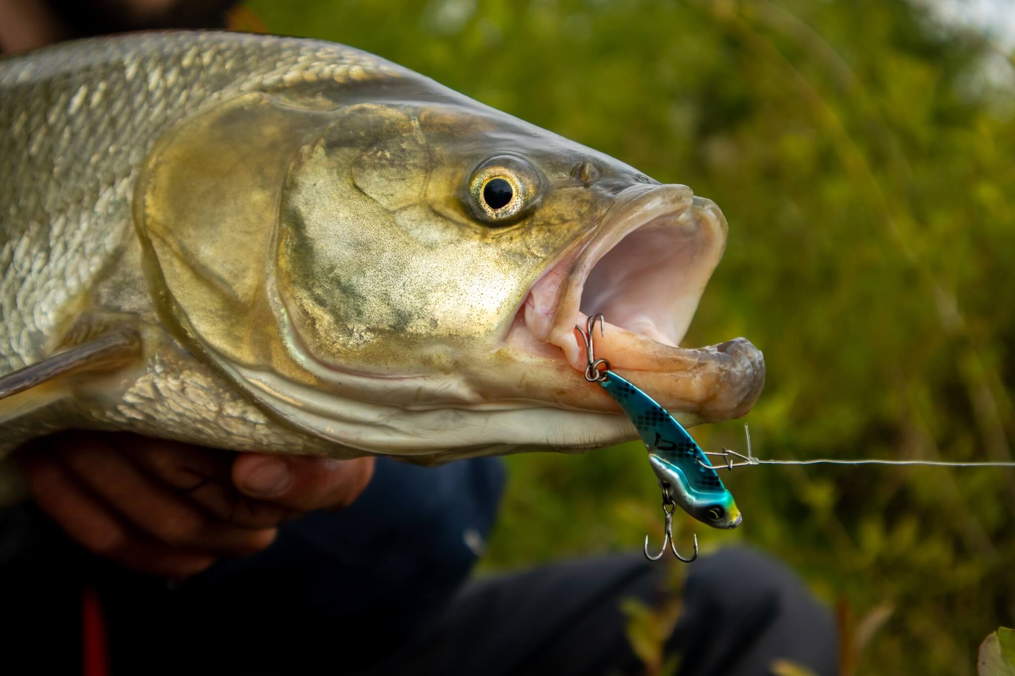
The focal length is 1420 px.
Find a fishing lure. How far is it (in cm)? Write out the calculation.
Location: (666, 452)
Edges: (587, 322), (714, 527)
Span in pixels = √((714 − 587)² + (527 − 322)²) = 241 px
Actual span ≈ 6.5 cm
Depth = focal length × actual span ÷ span in pixels = 1420 × 6.5 ÷ 241 = 38.3 cm
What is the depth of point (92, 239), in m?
0.448
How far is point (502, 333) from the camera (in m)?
0.400
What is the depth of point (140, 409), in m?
0.447
